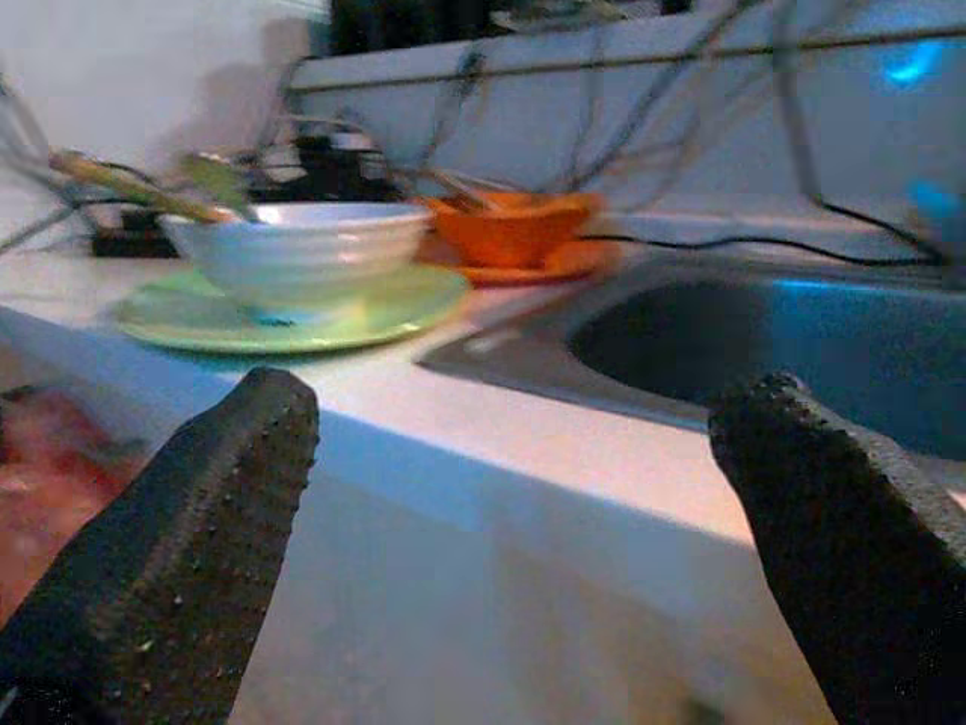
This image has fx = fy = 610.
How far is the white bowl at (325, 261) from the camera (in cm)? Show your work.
Actual span ≈ 12.2 cm
Opposite edges: (197, 266), (411, 258)
Span in pixels = sqrt((411 - 197)^2 + (266 - 258)^2) = 214 px
Depth = focal length * actual span / span in pixels = 610 * 12.2 / 214 = 34.8 cm
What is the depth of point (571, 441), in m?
0.24
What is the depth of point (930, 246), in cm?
54.0
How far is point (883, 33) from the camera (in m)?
0.53
